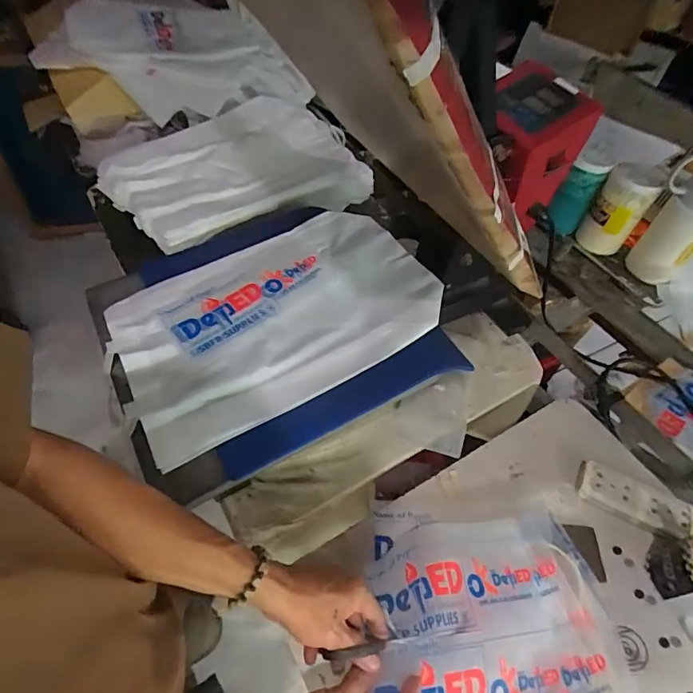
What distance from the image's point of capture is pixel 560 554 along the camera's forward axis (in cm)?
56.8

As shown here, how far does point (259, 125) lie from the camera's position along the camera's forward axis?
2.981ft

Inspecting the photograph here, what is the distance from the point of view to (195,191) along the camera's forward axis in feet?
2.627

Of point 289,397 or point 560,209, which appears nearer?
point 289,397

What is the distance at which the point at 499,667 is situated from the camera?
1.581 ft

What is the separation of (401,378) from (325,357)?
10.4 cm

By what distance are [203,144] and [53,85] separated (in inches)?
22.57

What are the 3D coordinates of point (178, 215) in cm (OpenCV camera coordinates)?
(-28.4, -22.0, 76.1)

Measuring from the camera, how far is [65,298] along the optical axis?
192.3cm

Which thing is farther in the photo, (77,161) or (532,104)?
(77,161)

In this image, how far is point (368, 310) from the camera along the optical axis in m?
0.635

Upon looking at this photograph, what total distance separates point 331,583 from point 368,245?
0.458 m

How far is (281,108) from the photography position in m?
0.941

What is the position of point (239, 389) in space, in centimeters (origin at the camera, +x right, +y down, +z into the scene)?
(-13.2, 5.3, 55.8)

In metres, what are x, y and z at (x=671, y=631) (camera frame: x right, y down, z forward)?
(0.384, 0.336, 0.533)

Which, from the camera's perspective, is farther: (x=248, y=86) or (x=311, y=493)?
(x=248, y=86)

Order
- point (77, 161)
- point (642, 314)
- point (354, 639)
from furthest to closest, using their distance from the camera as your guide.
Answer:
1. point (77, 161)
2. point (642, 314)
3. point (354, 639)

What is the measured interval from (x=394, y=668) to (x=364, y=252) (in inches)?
20.43

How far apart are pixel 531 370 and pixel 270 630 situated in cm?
93.7

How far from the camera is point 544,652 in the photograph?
1.648 feet

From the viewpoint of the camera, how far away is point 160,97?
3.308 ft

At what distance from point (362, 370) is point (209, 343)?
203mm

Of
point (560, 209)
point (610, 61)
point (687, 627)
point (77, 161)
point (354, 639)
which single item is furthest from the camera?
point (610, 61)
